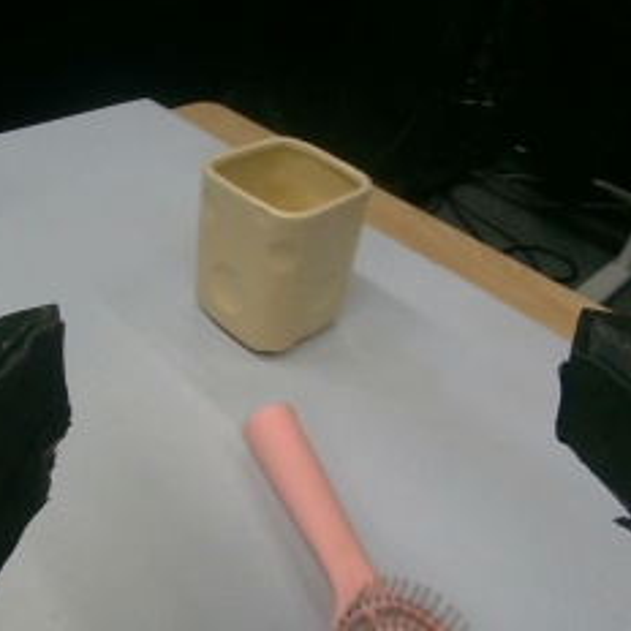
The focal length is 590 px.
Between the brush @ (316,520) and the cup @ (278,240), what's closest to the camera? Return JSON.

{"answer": "brush"}

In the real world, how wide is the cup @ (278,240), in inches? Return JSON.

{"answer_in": 3.8}

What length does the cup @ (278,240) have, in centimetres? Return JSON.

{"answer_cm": 13.7}

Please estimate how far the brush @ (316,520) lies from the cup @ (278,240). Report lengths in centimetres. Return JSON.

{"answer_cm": 14.3}

